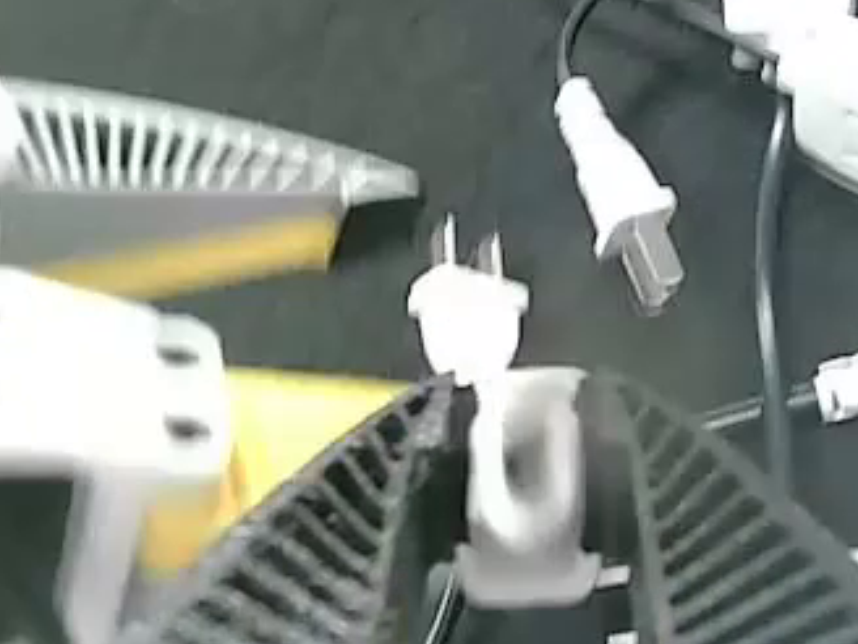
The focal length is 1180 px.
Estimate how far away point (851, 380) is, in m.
0.233
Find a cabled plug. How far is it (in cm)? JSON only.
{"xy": [469, 307], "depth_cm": 24.7}
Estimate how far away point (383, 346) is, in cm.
27.0
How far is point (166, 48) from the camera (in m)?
0.340
